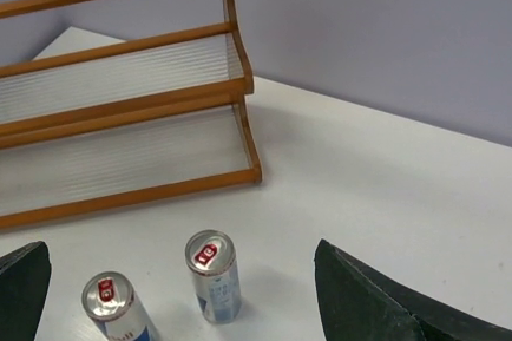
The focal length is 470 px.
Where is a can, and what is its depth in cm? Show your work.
Pixel: (111, 302)
Edge pixels: (99, 327), (142, 305)
Apparent size = √((142 − 99)² + (327 − 305)²) = 48 px
True size ≈ 4.8 cm
Depth = focal length × true size / apparent size = 470 × 4.8 / 48 = 47.0 cm
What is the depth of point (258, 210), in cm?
65.9
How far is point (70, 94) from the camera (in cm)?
78.0
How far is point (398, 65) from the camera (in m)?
0.681
